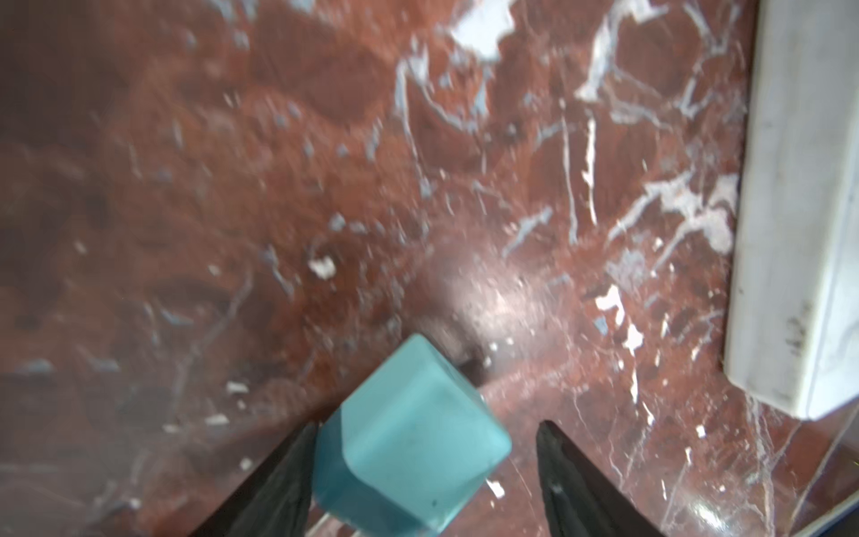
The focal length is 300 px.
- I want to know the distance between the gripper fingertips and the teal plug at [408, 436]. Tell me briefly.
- Around 0.8 inches to the teal plug at [408, 436].
